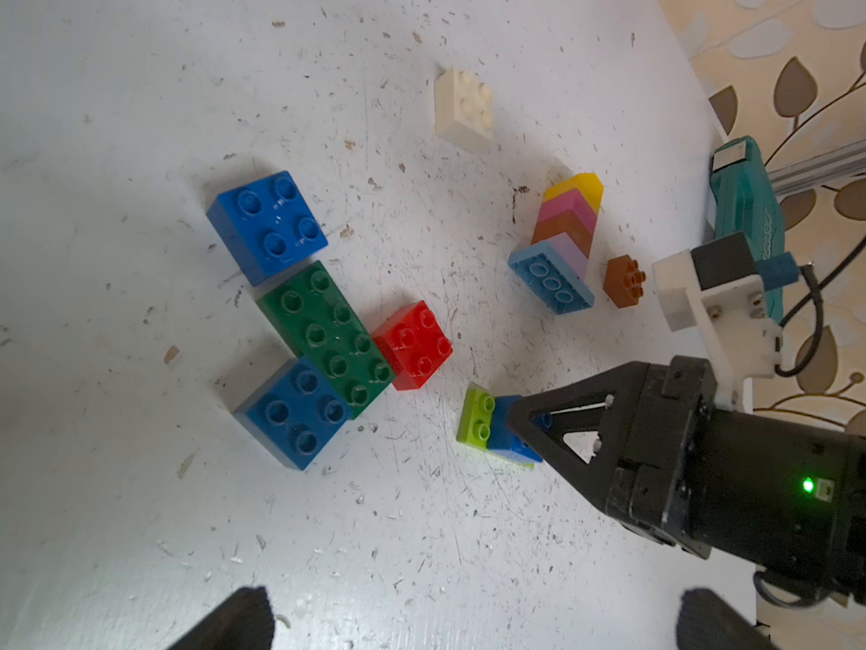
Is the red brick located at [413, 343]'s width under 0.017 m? no
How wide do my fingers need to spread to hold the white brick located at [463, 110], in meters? 0.035 m
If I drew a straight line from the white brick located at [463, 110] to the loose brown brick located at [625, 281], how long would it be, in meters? 0.201 m
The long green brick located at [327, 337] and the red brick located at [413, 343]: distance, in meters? 0.039 m
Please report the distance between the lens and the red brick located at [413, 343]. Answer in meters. 0.205 m
